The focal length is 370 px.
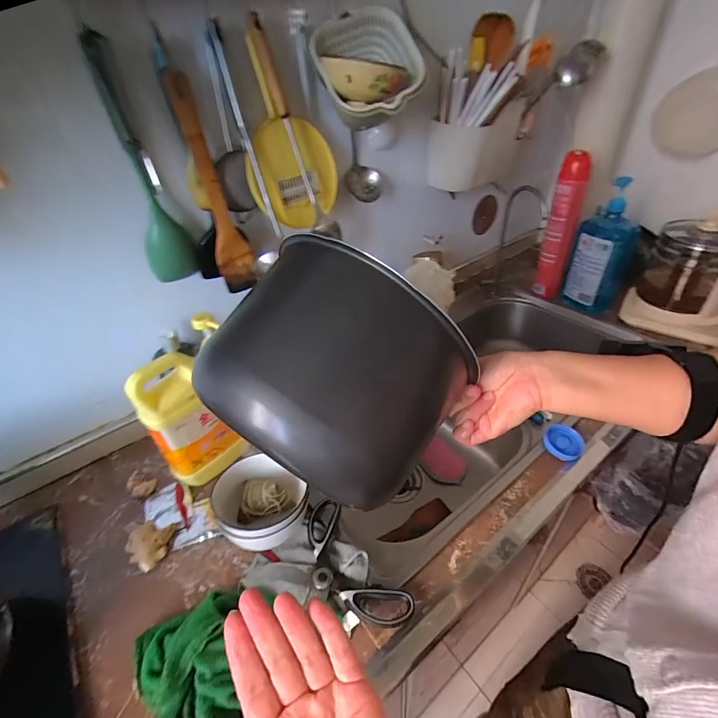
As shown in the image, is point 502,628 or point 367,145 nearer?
point 367,145

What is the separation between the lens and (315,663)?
0.736 ft

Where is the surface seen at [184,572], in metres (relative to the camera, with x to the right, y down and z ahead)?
(-0.234, 0.287, 0.494)

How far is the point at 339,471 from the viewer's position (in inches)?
10.90

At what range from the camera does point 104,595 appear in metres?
0.488

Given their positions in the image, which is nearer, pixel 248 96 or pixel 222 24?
pixel 222 24

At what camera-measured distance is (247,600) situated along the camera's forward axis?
225 mm

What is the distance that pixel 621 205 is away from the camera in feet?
2.612

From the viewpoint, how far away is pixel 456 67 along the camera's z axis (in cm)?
58.0

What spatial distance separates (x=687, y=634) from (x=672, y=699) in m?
0.045

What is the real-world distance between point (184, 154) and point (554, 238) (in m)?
0.793

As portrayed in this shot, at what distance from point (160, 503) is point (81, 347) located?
11.72 inches

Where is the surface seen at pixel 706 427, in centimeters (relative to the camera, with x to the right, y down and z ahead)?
(28.6, 5.6, 30.3)

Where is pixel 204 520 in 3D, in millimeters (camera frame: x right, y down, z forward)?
(-229, 240, 546)

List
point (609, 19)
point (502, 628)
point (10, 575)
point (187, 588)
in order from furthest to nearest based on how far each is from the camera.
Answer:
point (502, 628), point (609, 19), point (10, 575), point (187, 588)

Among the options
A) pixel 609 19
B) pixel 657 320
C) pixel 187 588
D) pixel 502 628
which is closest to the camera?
pixel 187 588

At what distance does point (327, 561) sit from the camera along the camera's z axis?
1.573 ft

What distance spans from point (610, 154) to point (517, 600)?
123.9 centimetres

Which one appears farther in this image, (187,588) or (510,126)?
(510,126)

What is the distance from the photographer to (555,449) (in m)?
0.586

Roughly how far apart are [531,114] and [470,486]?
0.774 meters

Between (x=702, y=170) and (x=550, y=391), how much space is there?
0.900 m

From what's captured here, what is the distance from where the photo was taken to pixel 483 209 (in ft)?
3.288
